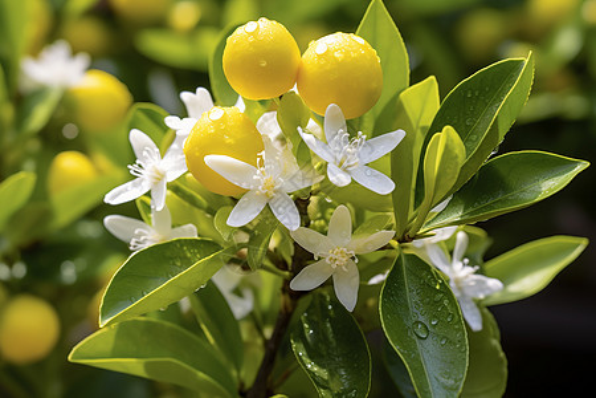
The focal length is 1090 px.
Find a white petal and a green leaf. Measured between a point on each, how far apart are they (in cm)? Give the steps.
White petal: pixel (347, 285), depth ≈ 35.9 cm
Green leaf: pixel (507, 186), depth ≈ 35.5 cm
Gap across the image ≈ 6.1 cm
Depth gap = 35.9 - 35.5 = 0.4 cm
Distance = √(gap across the image² + depth gap²) = √(6.1² + 0.4²) = 6.1 cm
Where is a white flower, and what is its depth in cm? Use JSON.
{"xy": [264, 185], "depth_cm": 34.0}
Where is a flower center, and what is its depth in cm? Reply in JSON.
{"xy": [347, 149], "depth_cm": 34.3}
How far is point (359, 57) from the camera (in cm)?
34.1
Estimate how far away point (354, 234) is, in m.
0.36
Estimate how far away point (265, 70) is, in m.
0.34
